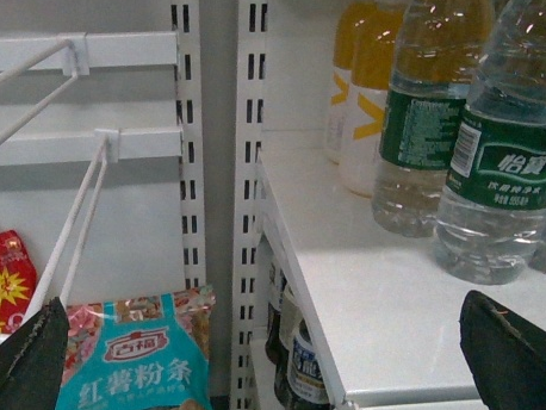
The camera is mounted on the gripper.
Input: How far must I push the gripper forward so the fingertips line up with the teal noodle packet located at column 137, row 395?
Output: 10.0 in
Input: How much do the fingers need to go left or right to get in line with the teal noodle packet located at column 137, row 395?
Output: left: 3.6 in
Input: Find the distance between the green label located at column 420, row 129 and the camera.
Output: 13.4 in
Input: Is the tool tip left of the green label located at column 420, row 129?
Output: yes
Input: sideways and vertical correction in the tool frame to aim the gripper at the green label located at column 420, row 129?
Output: right: 5.4 in, then down: 2.0 in
